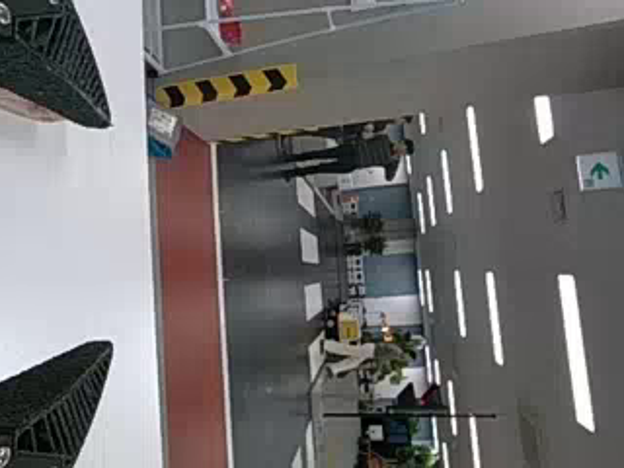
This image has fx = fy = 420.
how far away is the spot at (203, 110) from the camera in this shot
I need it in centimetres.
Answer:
239.4 cm.
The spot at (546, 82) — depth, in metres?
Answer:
2.494 m.
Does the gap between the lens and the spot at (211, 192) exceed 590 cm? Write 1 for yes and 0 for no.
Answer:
0
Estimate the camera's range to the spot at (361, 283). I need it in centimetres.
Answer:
988.8 cm.
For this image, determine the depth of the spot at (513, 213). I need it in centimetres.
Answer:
501.9 cm.
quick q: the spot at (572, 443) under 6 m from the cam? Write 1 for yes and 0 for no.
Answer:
1
